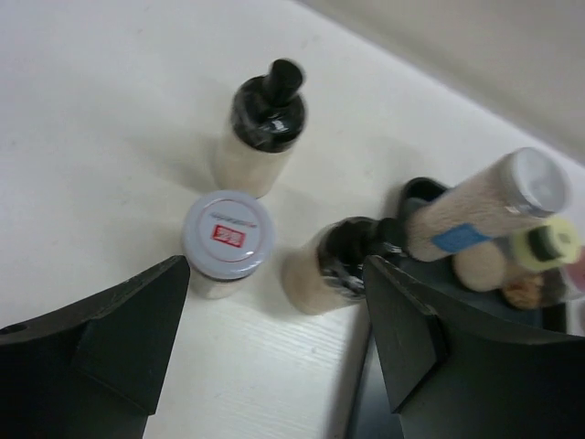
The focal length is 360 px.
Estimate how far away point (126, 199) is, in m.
0.32
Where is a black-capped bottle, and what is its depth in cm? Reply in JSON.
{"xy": [267, 118], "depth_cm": 25.9}
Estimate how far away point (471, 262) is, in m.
0.39
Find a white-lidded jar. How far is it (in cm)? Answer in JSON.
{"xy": [228, 229], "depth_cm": 24.1}
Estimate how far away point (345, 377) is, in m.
0.33
